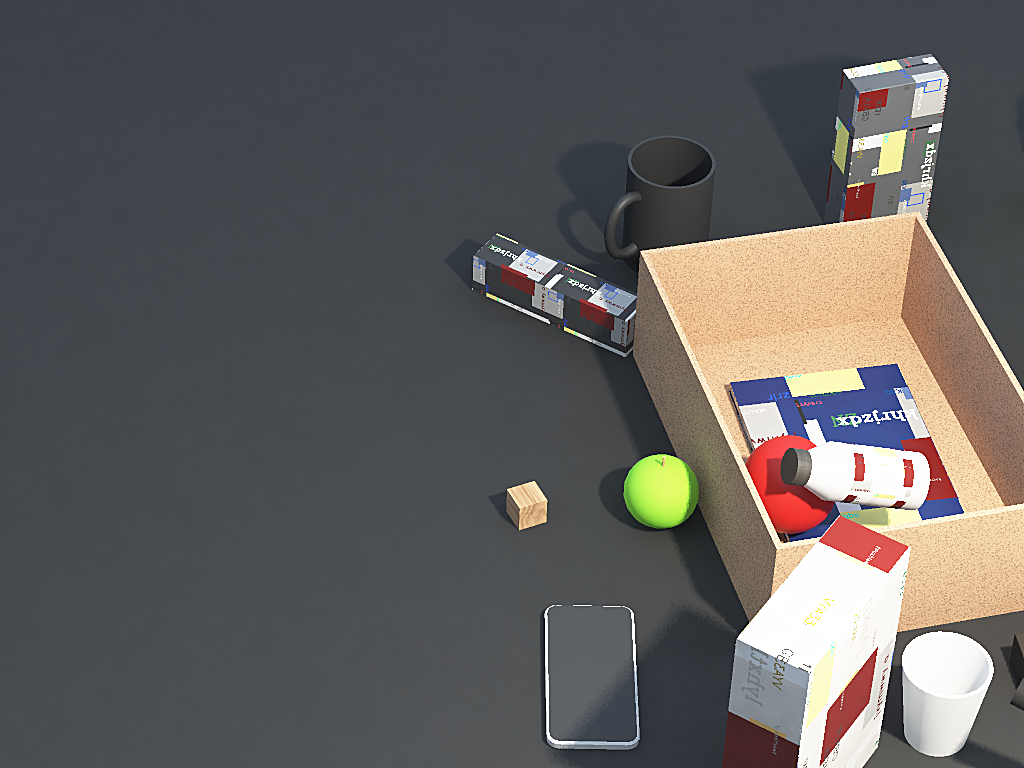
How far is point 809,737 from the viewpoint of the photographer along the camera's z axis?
2.099m

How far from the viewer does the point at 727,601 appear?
2394mm

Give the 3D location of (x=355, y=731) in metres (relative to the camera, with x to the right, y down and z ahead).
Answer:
(-0.123, 0.272, 2.276)

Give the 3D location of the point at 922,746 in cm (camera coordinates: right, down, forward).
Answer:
(32.0, 28.3, 226.9)

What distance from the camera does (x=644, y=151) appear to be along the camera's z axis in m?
2.692

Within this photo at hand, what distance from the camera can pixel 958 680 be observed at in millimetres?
2282

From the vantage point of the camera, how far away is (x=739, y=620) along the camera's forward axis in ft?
7.802

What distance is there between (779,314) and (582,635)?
0.429 metres

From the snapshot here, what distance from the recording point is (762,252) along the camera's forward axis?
257.5 cm

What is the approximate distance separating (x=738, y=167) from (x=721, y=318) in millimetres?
272

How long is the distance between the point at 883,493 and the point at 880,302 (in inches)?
13.27

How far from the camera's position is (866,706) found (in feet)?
7.221

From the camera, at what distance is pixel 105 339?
103.15 inches

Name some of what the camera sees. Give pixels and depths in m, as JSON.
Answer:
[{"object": "box", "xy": [886, 139], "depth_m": 2.678}, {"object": "phone", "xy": [591, 677], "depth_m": 2.315}]

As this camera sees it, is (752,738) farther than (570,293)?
No

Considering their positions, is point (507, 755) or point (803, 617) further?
point (507, 755)

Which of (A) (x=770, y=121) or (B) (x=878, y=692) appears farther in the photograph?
(A) (x=770, y=121)

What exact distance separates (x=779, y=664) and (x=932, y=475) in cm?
49.2
